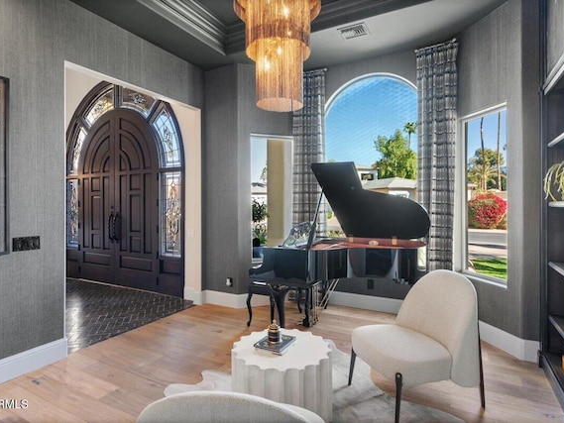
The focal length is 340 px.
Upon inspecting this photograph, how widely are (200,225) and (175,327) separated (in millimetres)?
1499

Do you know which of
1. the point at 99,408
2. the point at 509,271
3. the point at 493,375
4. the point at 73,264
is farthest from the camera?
the point at 73,264

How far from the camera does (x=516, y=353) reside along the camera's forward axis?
325cm

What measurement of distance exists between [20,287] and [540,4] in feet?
17.0

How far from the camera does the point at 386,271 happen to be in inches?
136

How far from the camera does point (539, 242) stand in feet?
10.1

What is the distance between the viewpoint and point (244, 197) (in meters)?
4.75

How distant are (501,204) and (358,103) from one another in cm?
221

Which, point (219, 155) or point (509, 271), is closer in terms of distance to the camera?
point (509, 271)

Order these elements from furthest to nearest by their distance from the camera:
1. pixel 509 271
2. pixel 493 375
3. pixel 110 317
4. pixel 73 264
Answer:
pixel 73 264
pixel 110 317
pixel 509 271
pixel 493 375

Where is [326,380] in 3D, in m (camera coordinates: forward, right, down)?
(2.10, 0.27, 1.04)

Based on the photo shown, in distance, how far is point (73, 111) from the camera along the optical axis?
6.29 m

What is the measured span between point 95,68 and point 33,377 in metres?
2.90

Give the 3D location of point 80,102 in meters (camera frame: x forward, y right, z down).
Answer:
(6.23, -3.74, -2.02)

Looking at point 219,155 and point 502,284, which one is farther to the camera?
point 219,155

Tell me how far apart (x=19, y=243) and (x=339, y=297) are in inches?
146

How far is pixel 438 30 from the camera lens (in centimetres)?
382

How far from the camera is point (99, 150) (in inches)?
239

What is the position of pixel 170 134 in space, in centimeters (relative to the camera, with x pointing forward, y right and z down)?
(530, -174, -121)

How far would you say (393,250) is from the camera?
345 cm

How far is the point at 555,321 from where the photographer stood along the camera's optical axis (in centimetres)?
281

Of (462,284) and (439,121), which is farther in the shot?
(439,121)

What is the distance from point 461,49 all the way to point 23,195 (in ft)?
15.5
